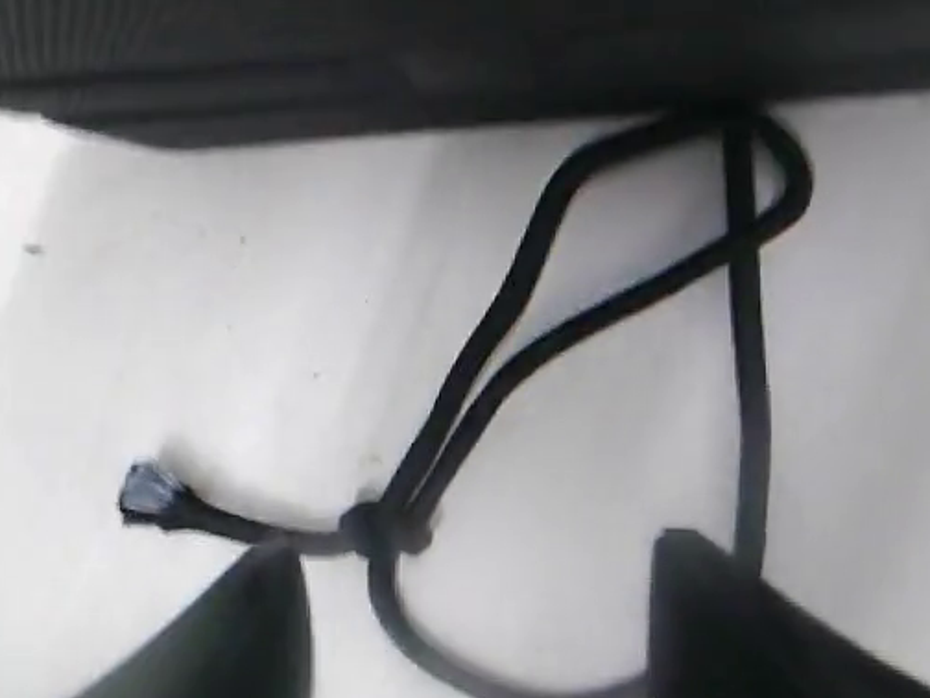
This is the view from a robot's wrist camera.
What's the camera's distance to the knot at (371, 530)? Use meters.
0.256 meters
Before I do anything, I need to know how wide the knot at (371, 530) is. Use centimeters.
1.4 centimeters
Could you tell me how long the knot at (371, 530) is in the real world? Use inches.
0.9 inches
